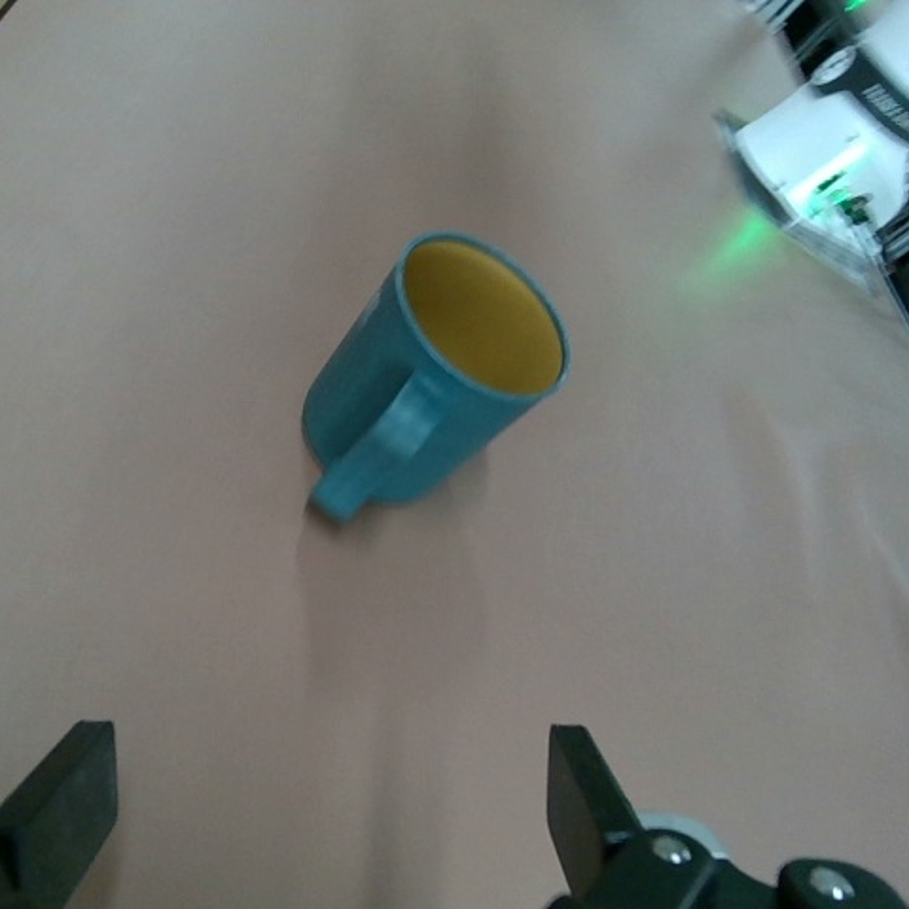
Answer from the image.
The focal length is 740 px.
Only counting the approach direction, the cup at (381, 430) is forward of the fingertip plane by 10.2 cm.
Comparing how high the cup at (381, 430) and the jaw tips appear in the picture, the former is higher.
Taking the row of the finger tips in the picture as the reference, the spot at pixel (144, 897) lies below it.
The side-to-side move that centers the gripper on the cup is 1.0 cm to the right.
